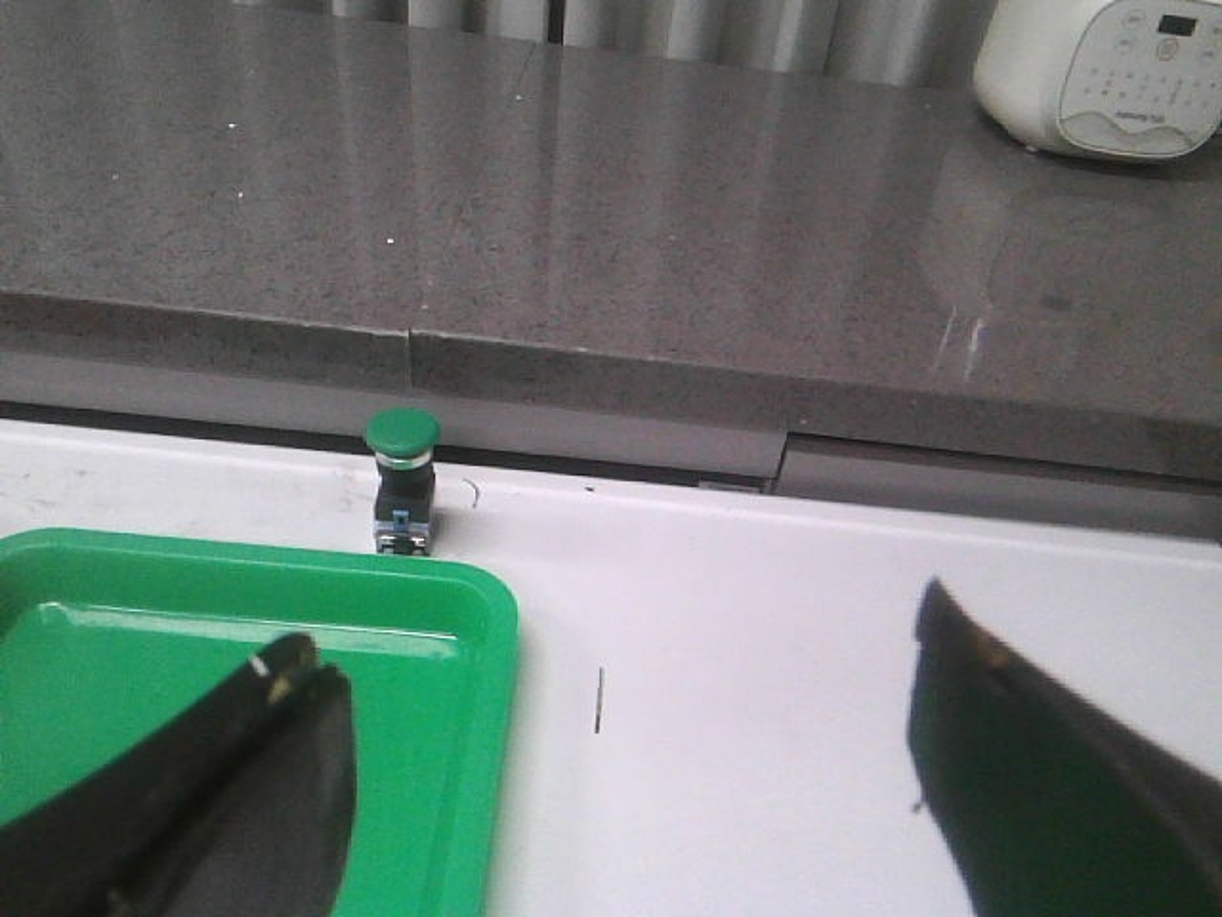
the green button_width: 3.6cm
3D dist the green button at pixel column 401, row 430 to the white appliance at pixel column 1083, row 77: 67.0cm
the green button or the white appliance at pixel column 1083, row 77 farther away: the white appliance
